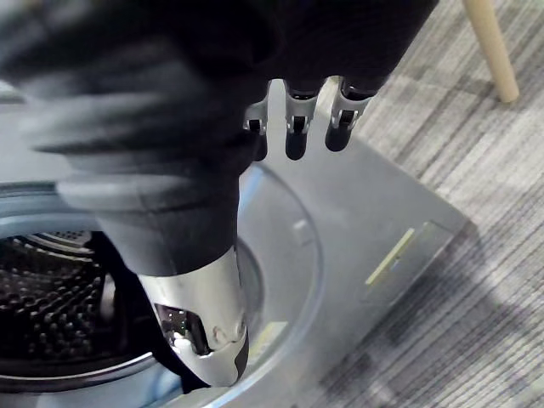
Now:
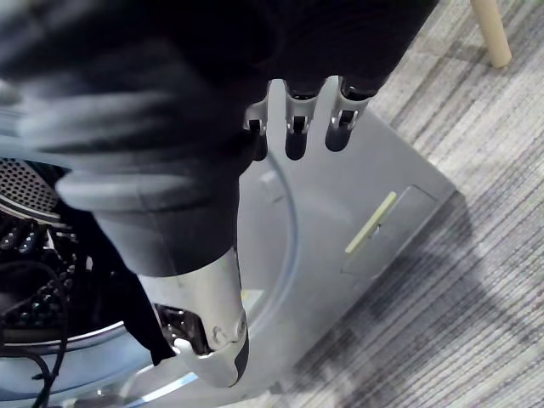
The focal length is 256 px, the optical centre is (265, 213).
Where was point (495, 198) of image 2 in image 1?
[506, 229]
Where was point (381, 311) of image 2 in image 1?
[397, 336]
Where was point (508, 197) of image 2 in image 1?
[519, 229]
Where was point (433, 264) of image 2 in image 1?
[448, 291]
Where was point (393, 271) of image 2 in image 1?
[409, 296]
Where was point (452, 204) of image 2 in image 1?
[465, 233]
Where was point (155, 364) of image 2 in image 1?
[186, 393]
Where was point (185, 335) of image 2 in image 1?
on the gripper
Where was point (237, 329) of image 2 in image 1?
on the gripper
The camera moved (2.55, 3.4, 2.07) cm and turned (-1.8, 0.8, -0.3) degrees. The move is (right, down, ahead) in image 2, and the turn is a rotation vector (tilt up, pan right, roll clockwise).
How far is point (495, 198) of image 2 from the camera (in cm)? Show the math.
In image 1: (506, 229)
Lens distortion: small
With the camera's turn undone = (506, 229) rotated by (1.8, -0.8, 0.3) degrees = (499, 222)
Shift in y = 222 − 198 = 24 px
Pixels from centre = 222 − 213 = 9 px
Depth = (focal length × move down − pixels from centre × move ahead) / shift = (256 × 3.4 − 9 × 2.07) / 24 = (870.4 − 18.63) / 24 = 851.77 / 24 = 35.5 cm
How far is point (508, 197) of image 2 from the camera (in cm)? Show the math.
In image 1: (519, 229)
Lens distortion: small
With the camera's turn undone = (519, 229) rotated by (1.8, -0.8, 0.3) degrees = (512, 222)
Shift in y = 222 − 197 = 25 px
Pixels from centre = 222 − 213 = 9 px
Depth = (focal length × move down − pixels from centre × move ahead) / shift = (256 × 3.4 − 9 × 2.07) / 25 = (870.4 − 18.63) / 25 = 851.77 / 25 = 34.1 cm
